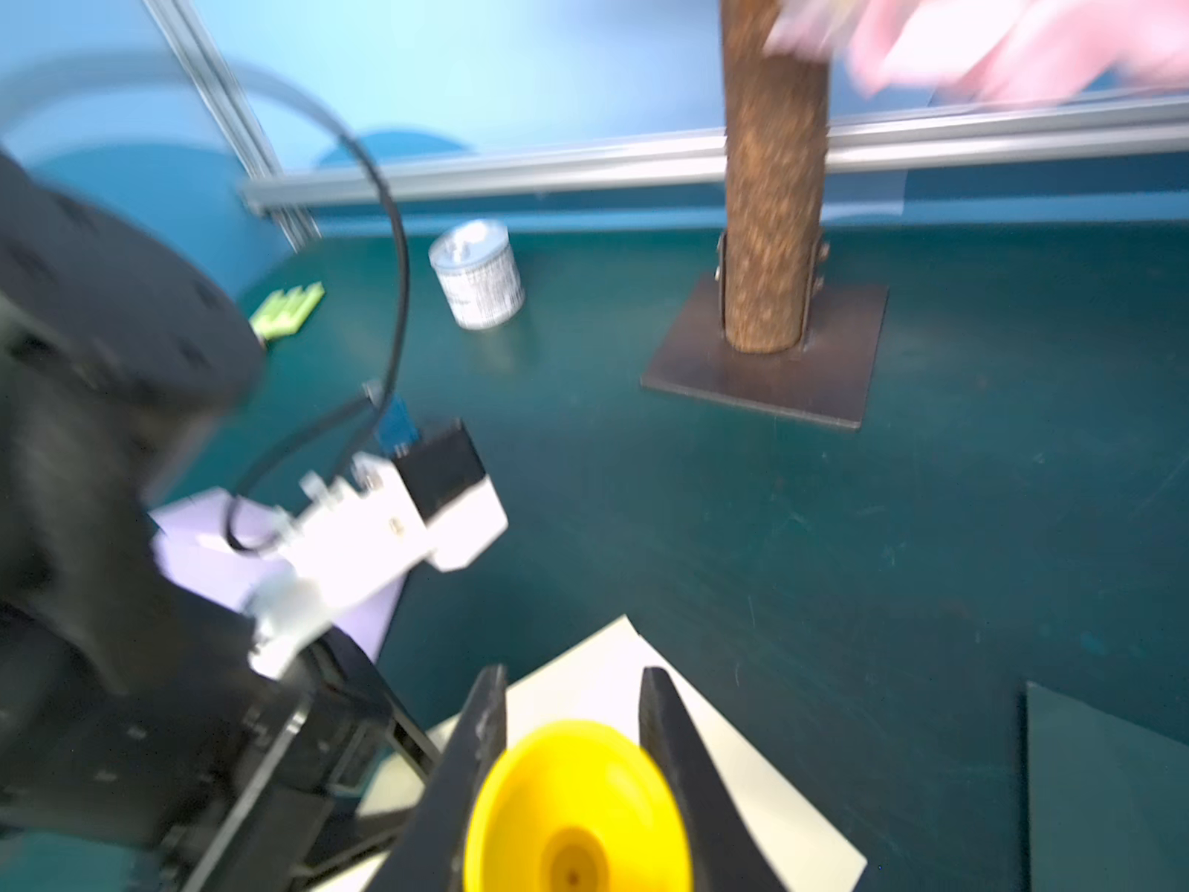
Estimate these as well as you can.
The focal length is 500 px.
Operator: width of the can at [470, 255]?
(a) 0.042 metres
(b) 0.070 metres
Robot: (b)
